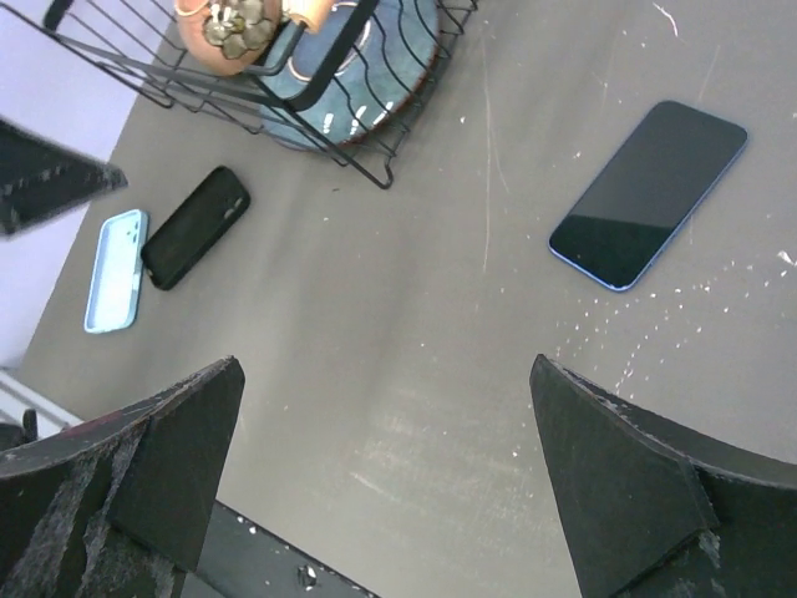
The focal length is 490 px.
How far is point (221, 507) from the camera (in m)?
0.443
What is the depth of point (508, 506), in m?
0.343
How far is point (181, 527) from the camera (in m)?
0.107
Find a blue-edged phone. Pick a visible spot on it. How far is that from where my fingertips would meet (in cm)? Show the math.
Where the fingertips would meet: pixel (386, 369), depth ~ 14.9 cm
Blue-edged phone: pixel (112, 308), depth ~ 57.9 cm
Forward = object depth - fingertip depth = 57.9 - 14.9 = 43.0 cm
Right of the fingertips ~ -33.8 cm
Down from the fingertips ~ -1.4 cm
Total distance = sqrt(forward**2 + right**2 + down**2) = sqrt(43.0**2 + (-33.8)**2 + (-1.4)**2) = 54.7 cm
